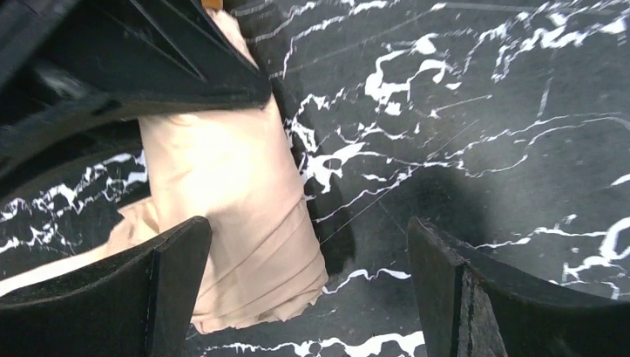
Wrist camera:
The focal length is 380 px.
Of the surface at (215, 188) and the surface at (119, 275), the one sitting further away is the surface at (215, 188).
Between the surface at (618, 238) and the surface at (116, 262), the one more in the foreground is the surface at (116, 262).
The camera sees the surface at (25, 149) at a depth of 10 centimeters.
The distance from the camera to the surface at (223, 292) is 16 centimeters.
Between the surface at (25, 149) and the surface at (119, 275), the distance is 5 centimeters.
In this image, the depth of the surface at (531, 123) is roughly 17 centimeters.
